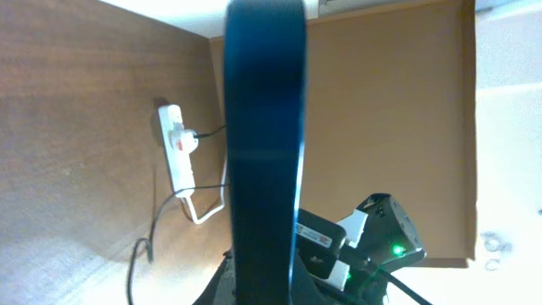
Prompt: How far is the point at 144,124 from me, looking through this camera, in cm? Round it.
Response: approximately 59 cm

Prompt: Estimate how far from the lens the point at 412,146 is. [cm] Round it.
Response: approximately 94 cm

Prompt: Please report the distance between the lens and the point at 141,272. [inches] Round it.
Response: approximately 21 in

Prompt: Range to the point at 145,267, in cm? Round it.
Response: approximately 54 cm

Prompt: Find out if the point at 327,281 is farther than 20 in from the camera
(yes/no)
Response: no

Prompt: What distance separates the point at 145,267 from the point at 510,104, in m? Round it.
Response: approximately 2.36 m

